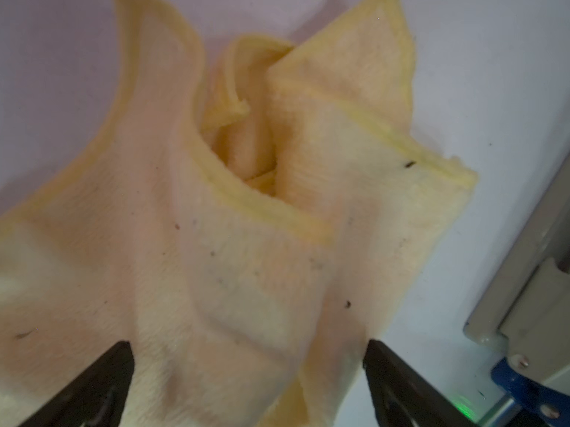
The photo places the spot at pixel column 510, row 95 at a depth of 0.122 metres.
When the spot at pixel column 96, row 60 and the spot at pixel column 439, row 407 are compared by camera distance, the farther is the spot at pixel column 96, row 60.
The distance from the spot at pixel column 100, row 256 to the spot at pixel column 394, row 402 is 0.118 metres.
